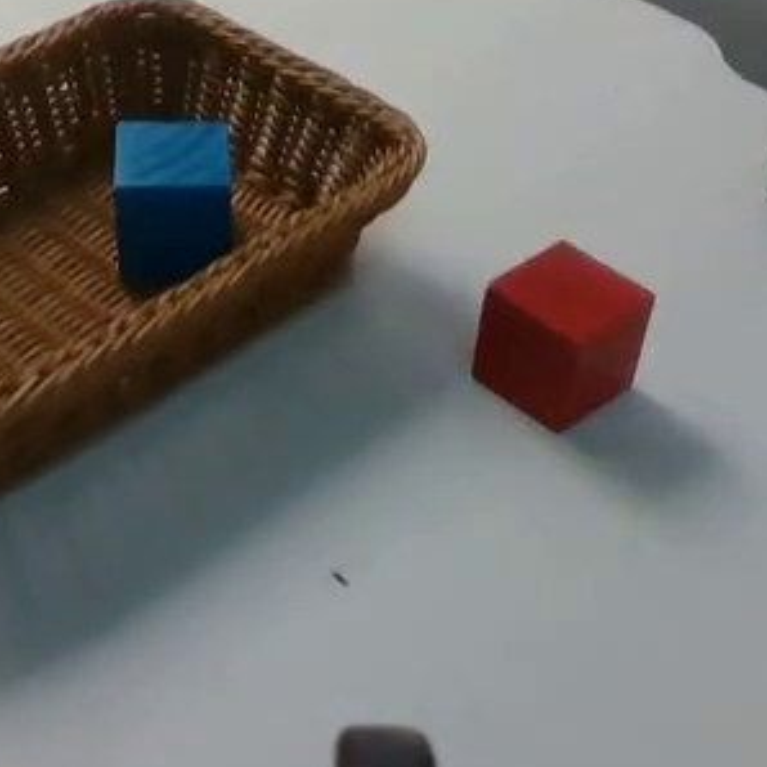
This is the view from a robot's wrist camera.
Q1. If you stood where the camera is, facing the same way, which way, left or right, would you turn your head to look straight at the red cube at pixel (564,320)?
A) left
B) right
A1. B

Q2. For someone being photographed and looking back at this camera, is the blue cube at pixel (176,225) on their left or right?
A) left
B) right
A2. B

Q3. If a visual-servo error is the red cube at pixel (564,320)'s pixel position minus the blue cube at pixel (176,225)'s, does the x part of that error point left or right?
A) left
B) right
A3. B

